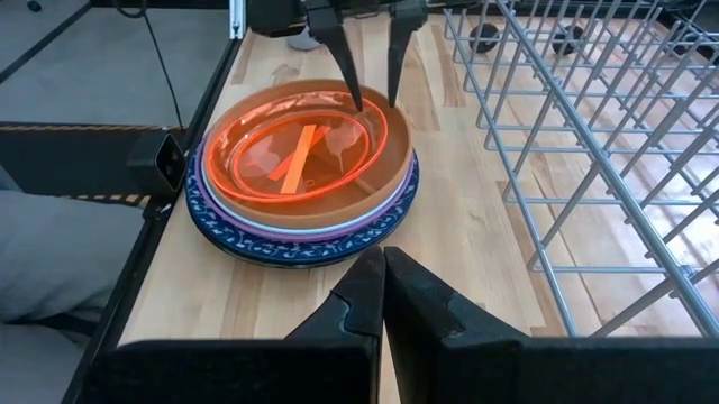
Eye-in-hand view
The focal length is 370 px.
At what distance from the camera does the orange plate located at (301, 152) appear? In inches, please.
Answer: 13.0 inches
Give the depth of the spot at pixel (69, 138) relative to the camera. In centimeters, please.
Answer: 165.7 centimeters
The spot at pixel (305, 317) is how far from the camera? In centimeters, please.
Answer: 27.9 centimeters
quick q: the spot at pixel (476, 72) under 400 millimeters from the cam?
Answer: no
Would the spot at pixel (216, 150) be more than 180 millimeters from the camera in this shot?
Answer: yes
